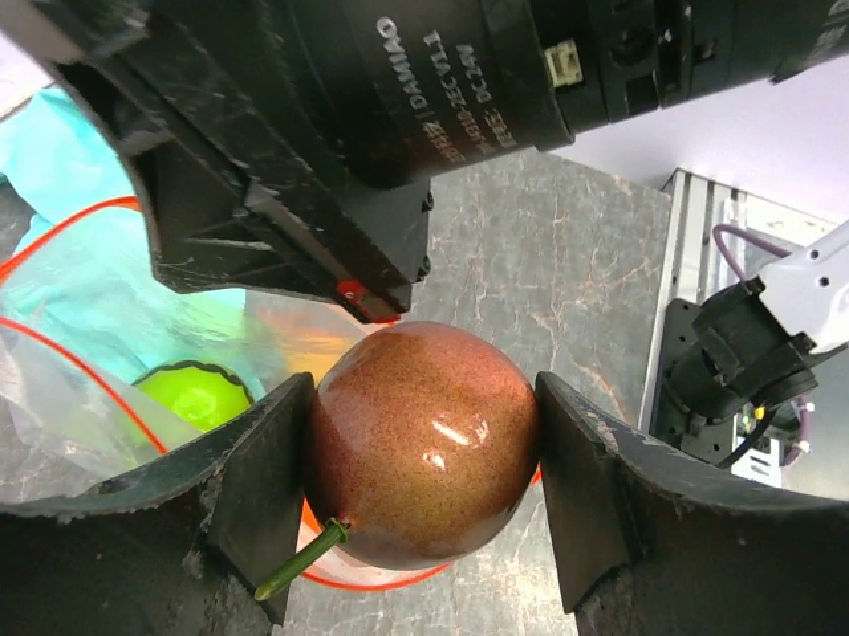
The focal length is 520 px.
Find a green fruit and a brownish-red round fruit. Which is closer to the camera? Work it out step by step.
Green fruit: at (202, 394), depth ≈ 31.0 cm
Brownish-red round fruit: at (422, 449), depth ≈ 11.2 cm
Compare the depths: 11.2 < 31.0
Closer to the camera: brownish-red round fruit
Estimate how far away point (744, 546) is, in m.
0.05
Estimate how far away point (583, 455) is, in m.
0.10
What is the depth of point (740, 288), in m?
0.36
